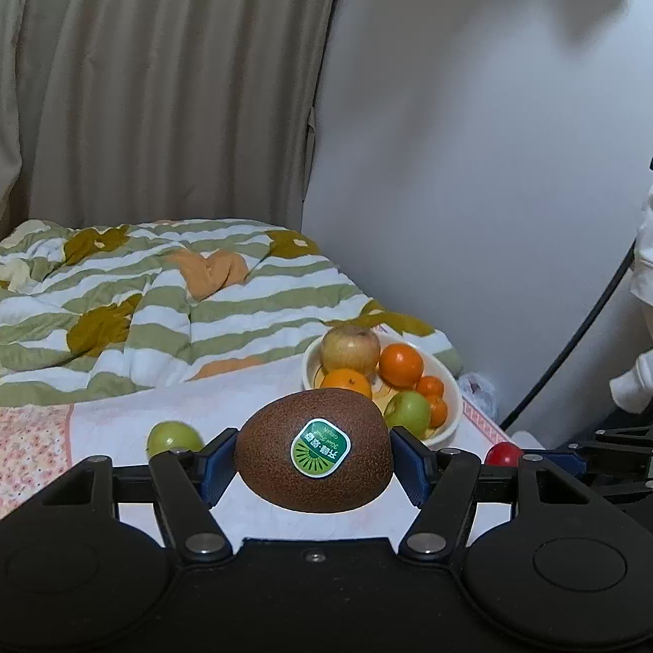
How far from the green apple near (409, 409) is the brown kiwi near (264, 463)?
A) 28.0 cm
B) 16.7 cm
A
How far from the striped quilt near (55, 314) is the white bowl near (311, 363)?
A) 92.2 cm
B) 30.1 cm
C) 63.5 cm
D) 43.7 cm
C
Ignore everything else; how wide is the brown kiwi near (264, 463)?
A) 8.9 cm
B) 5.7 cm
B
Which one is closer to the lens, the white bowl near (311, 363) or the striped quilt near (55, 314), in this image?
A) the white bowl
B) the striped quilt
A
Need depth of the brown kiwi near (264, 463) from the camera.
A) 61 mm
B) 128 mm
B
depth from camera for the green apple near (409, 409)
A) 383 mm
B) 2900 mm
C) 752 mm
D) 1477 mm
A
